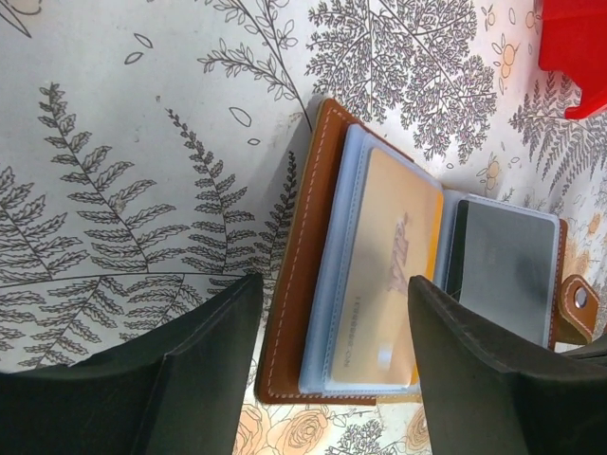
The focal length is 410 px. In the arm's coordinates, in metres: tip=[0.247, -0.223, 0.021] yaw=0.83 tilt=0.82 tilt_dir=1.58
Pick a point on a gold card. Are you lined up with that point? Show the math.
Gold card: pixel (393, 256)
Where the gripper would land if it went straight down: (334, 283)
Offset right in the picture ≈ 0.024 m
Offset up in the picture ≈ 0.006 m
Picture right, in the arm's axes = (cos(yaw), sin(yaw)) = (cos(0.83), sin(0.83)) = (0.675, 0.738)
Picture up, in the arm's axes = (-sin(yaw), cos(yaw)) = (-0.738, 0.675)
Move = offset right × picture right + offset up × picture up = 0.024 × (0.675, 0.738) + 0.006 × (-0.738, 0.675) = (0.012, 0.022) m
New position = tip + move = (0.247, -0.223) + (0.012, 0.022) = (0.259, -0.201) m
Length of the move = √(0.012² + 0.022²) = 0.025 m
Lined up (within 0.02 m)? 0.025 ≥ 0.02, so no
